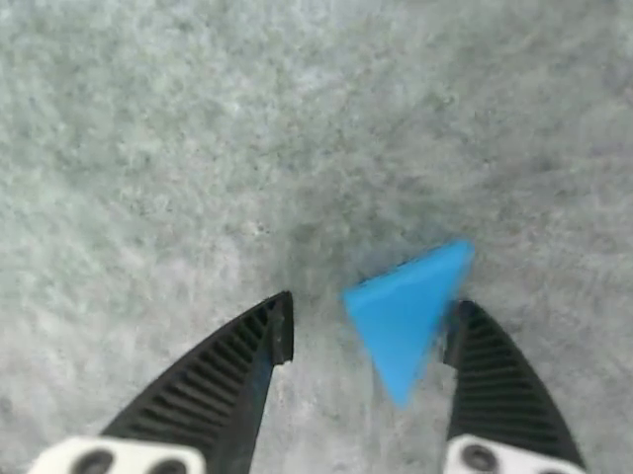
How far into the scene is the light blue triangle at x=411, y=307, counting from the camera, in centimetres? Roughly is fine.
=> 12
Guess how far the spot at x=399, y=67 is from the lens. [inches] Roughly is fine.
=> 4
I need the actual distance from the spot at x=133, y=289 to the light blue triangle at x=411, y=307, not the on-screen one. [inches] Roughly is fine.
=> 3
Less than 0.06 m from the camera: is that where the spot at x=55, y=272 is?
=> No.
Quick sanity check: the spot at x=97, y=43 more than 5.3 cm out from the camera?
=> Yes.
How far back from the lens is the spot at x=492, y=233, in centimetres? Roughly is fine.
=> 12
